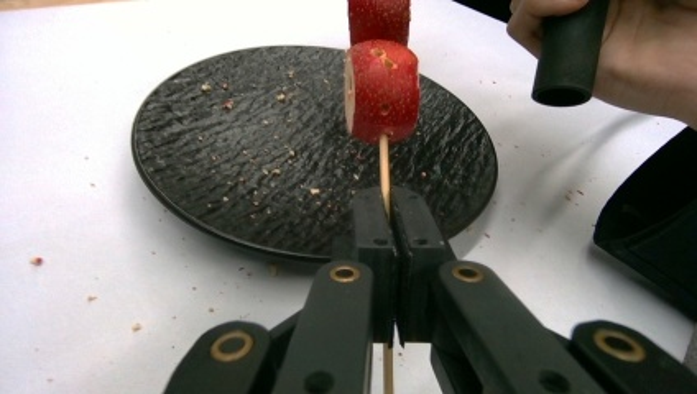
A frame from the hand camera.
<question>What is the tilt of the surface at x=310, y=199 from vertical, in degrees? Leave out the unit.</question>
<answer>83</answer>
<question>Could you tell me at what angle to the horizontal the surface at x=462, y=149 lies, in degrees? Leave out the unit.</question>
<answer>18</answer>
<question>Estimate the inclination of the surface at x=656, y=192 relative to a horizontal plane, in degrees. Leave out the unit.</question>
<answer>57</answer>
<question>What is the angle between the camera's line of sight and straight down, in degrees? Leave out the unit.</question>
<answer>46</answer>
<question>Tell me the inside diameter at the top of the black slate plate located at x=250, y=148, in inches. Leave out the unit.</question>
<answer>7.5</answer>
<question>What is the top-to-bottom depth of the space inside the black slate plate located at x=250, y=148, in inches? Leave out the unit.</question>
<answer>0.6</answer>
